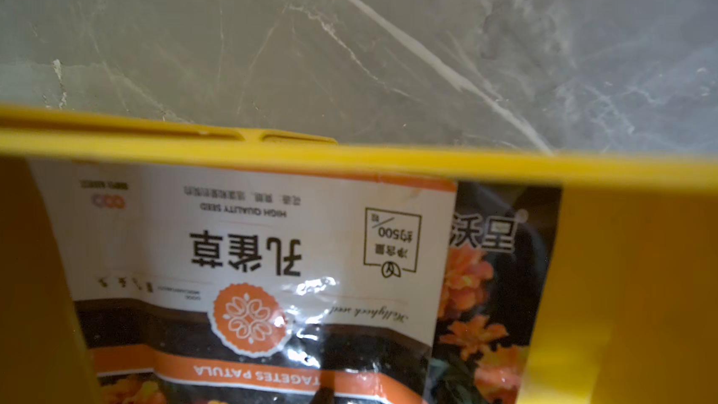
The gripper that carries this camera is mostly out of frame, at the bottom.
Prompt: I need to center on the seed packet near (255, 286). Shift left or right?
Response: left

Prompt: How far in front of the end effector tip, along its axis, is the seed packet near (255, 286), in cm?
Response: 1.6

